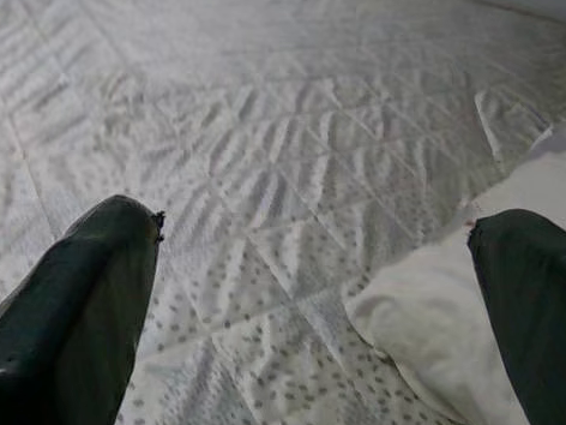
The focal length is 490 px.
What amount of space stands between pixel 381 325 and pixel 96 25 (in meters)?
0.722

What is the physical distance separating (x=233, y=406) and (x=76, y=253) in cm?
39.4

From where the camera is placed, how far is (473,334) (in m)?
0.411

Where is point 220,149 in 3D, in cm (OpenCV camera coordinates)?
(-8.8, -8.7, 67.3)

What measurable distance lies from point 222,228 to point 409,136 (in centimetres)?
38.4

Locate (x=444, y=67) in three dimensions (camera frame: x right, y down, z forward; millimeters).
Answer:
(333, -298, 1003)

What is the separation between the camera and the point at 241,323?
1.602 ft

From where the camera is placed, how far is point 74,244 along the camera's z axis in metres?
0.074

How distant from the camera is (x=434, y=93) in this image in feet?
3.022

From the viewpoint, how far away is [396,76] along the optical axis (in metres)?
0.936

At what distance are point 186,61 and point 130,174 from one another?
0.300 meters

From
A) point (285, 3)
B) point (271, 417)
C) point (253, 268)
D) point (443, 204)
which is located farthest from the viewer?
point (285, 3)

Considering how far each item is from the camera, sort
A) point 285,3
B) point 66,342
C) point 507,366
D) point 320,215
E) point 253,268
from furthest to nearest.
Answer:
point 285,3 → point 320,215 → point 253,268 → point 507,366 → point 66,342

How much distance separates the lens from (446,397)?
44.1 cm

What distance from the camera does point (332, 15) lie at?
1.081m

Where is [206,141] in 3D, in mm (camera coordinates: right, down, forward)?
(-107, -100, 680)

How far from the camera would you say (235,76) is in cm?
82.0

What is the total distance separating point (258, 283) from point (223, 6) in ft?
2.296

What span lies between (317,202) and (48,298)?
1.900ft

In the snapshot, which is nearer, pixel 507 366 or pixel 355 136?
pixel 507 366

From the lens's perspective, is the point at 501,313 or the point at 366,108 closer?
the point at 501,313

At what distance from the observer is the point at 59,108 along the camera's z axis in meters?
0.671

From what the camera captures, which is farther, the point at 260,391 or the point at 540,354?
the point at 260,391
